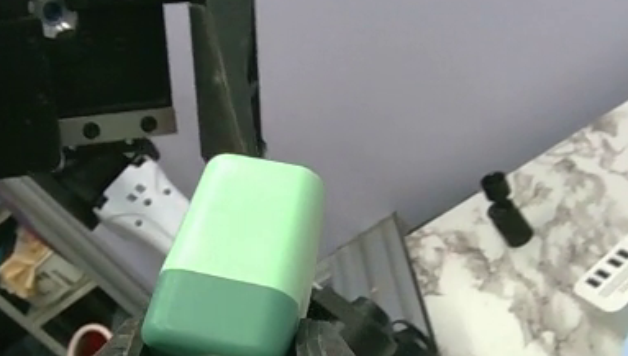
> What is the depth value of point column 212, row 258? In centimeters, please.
12.6 centimeters.
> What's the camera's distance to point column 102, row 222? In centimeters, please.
58.3 centimeters.
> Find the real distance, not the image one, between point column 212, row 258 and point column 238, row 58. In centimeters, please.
8.3 centimeters.
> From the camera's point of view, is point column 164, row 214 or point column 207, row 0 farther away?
Point column 164, row 214.
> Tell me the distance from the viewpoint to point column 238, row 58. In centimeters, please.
19.4 centimeters.
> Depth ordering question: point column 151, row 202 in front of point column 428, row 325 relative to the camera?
Yes.
